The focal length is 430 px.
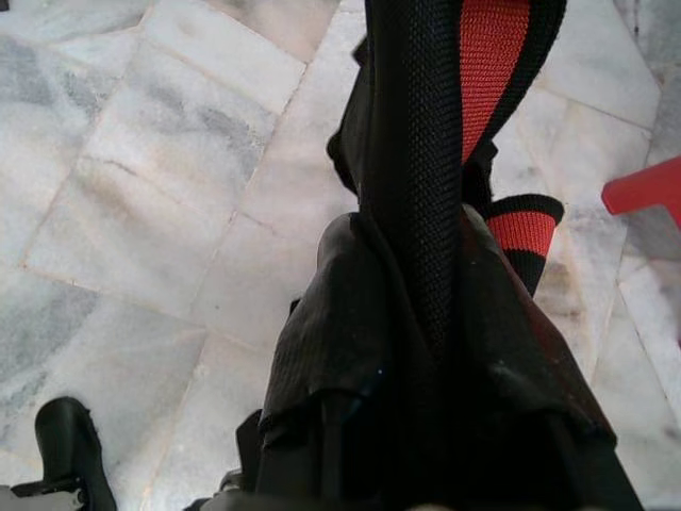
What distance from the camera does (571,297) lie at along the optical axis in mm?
741

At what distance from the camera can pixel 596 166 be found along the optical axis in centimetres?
79.7

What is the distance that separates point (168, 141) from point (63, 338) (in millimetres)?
340

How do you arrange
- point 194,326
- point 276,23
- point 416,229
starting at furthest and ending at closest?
point 276,23 > point 194,326 > point 416,229

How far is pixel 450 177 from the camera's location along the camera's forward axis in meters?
0.067

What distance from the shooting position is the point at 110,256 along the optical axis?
65.4 cm

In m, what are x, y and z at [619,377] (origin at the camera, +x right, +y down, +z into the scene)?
(0.475, 0.214, 0.721)

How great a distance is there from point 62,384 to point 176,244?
251 millimetres

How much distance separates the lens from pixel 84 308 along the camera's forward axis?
0.633m

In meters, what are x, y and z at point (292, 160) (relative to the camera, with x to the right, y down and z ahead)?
(-0.078, -0.150, 0.711)

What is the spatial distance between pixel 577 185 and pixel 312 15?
22.67 inches

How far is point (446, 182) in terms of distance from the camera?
6.6cm

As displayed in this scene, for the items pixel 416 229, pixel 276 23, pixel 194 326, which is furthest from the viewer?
pixel 276 23

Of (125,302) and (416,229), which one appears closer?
(416,229)

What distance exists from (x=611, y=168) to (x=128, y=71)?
884mm

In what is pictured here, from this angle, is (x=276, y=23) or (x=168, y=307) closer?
(x=168, y=307)

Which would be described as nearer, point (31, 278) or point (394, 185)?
point (394, 185)

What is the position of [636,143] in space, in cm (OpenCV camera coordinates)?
(57.0, -20.6, 81.5)

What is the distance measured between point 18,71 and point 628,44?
112.7 centimetres

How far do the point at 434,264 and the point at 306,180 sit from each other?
2.148 ft

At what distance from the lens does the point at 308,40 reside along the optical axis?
76.5 centimetres

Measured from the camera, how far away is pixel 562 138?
79.9 centimetres

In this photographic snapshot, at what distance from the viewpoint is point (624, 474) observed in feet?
0.199
